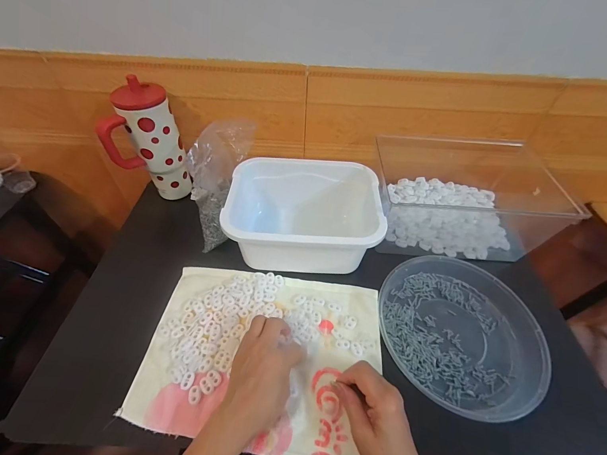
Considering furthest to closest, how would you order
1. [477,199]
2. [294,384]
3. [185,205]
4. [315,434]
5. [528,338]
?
1. [185,205]
2. [477,199]
3. [528,338]
4. [294,384]
5. [315,434]

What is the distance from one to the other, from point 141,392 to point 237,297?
0.171 meters

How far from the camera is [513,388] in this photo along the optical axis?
0.385 meters

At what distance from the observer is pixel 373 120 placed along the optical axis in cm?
54.7

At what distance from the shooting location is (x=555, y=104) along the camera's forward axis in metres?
0.510

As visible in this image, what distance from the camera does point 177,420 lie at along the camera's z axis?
34.8 centimetres

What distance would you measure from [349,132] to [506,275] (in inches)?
41.06

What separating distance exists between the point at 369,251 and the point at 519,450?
3.310 ft

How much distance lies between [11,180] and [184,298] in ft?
1.841

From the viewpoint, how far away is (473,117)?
1.770ft

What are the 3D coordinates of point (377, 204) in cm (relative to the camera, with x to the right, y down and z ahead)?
(11.9, -3.7, 44.9)

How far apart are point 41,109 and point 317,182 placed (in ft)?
1.892

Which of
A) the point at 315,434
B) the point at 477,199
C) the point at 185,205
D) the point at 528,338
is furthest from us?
the point at 185,205

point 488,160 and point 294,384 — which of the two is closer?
point 294,384

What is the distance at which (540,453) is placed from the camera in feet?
2.966

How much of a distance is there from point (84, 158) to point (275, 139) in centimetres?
50.1

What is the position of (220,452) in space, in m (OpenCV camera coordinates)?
(-0.087, 0.236, 0.292)

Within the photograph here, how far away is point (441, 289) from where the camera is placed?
48.5 cm

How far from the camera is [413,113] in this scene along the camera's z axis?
1.738 ft

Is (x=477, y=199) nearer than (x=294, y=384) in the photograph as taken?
No

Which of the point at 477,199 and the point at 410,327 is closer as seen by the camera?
the point at 410,327

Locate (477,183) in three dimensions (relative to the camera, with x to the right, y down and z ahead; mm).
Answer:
(403, -101, 644)

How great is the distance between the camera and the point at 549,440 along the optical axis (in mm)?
930
